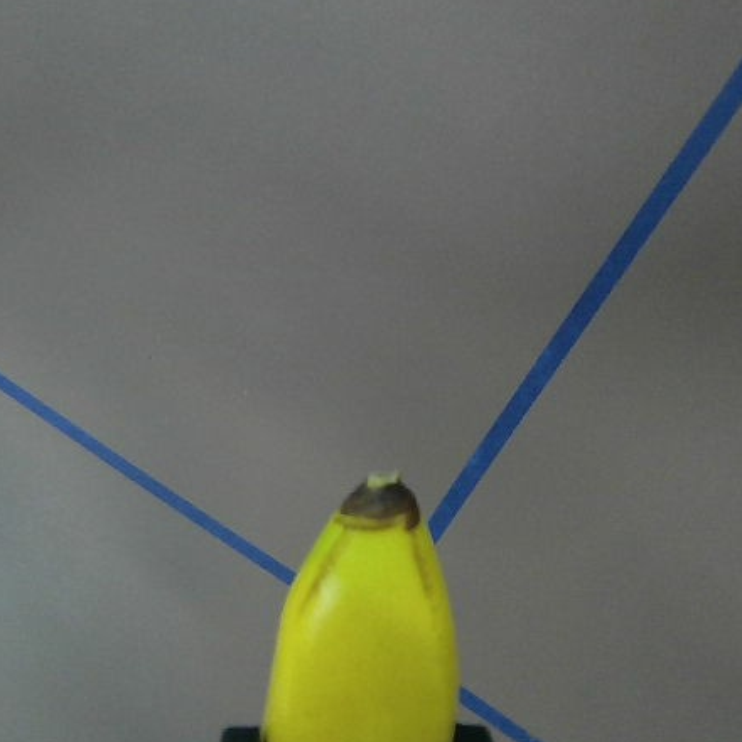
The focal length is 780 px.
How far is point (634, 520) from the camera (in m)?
0.38
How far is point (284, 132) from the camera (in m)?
0.39
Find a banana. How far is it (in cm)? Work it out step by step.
Location: (366, 658)
Opposite edges: (284, 611), (451, 611)
Apparent size = 451 - 284 = 167 px
Physical size ~ 3.2 cm
Depth = focal length * physical size / apparent size = 780 * 3.2 / 167 = 14.9 cm
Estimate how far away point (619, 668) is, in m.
0.39
